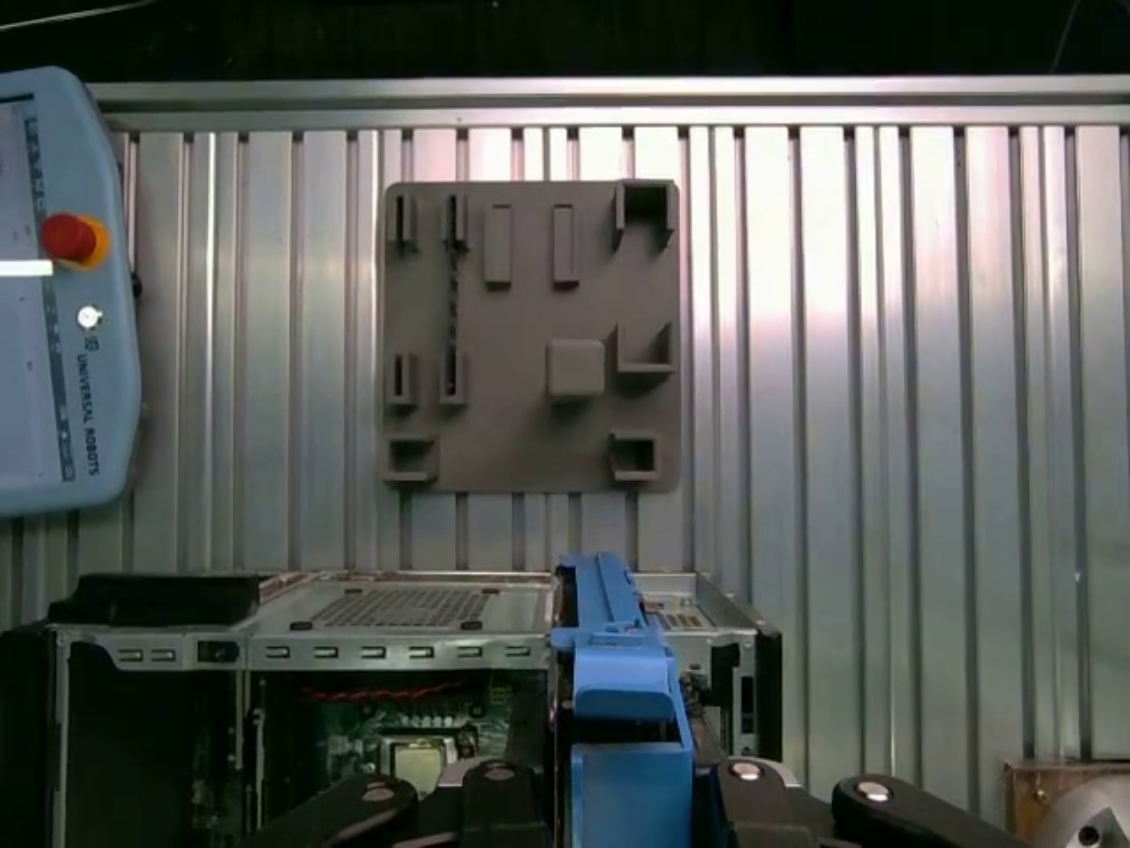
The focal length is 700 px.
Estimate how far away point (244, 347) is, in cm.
49.3
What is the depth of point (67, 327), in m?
0.453
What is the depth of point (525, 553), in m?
0.489
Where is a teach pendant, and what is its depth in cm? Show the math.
Location: (62, 301)
Endpoints: (70, 75), (70, 509)
Apparent span = 509 - 75 = 434 px
Physical span: about 28.8 cm
Distance from the camera = focal length * physical span / apparent span = 700 * 28.8 / 434 = 46.5 cm
